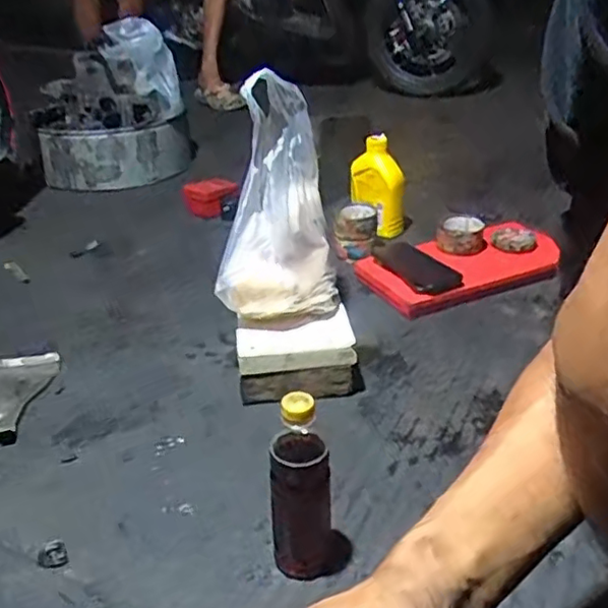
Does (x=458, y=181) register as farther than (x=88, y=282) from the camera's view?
Yes

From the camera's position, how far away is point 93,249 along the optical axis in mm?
1302

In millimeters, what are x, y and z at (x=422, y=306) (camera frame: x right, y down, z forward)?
(186, 4, 1011)

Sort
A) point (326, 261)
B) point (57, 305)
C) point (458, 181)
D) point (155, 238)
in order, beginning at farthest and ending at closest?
point (458, 181) > point (155, 238) > point (57, 305) > point (326, 261)

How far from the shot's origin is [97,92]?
5.115ft

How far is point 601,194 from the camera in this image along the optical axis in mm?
253

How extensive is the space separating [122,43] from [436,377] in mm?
1100

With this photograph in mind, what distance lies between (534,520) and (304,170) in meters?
0.61

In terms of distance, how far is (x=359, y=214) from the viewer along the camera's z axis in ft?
3.84

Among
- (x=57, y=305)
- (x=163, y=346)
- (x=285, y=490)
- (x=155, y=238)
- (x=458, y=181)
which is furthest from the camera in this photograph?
(x=458, y=181)

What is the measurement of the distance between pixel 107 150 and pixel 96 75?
0.602 ft

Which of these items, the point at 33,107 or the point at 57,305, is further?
the point at 33,107

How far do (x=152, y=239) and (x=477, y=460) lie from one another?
1042 millimetres

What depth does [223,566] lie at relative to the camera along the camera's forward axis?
64.0 cm

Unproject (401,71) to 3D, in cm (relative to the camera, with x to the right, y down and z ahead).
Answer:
(32.4, -77.5, 214.6)

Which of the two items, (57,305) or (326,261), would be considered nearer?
(326,261)

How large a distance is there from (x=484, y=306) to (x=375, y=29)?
4.512 ft

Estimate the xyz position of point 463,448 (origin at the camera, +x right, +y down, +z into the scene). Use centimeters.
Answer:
(19.2, 17.5, 77.5)

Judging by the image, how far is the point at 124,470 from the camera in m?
0.76

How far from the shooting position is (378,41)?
82.51 inches

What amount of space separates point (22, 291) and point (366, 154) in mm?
693

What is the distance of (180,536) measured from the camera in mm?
671

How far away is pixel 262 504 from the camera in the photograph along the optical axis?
0.70 meters
